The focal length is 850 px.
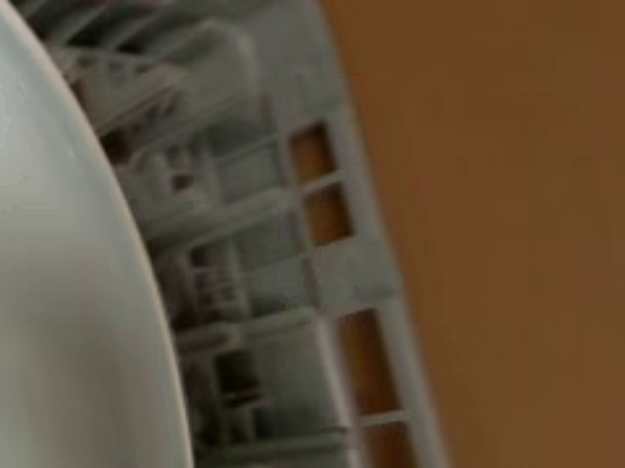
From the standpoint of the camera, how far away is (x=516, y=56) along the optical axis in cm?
37.4

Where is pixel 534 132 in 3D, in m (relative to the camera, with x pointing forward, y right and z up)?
(0.375, 0.092, 0.044)

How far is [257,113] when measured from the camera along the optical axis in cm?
42.5

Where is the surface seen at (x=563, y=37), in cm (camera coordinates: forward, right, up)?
(36.3, 10.1, 8.1)

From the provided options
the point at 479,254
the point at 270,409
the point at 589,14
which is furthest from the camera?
the point at 270,409

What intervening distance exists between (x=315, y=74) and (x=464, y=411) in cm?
17.4

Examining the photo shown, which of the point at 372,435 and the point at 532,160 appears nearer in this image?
the point at 532,160

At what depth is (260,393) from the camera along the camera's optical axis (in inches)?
16.86

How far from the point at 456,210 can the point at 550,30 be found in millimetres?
87

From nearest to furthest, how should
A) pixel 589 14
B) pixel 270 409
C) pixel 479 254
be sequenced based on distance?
pixel 589 14
pixel 479 254
pixel 270 409

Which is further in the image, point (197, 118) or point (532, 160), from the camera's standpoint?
point (197, 118)

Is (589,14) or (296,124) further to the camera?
(296,124)

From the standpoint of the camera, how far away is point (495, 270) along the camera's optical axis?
1.287ft

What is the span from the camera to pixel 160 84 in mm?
401

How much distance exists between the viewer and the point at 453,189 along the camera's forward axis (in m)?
0.397

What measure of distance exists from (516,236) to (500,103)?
0.058m

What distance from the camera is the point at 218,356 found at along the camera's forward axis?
43.8cm

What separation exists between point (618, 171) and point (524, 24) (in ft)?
0.234

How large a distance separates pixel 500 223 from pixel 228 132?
137 millimetres

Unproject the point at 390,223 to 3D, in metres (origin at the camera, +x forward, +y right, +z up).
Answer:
(0.414, 0.035, 0.005)

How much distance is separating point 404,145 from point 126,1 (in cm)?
14.4

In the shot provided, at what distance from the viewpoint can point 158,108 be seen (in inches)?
16.05

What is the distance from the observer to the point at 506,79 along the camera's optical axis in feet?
1.240
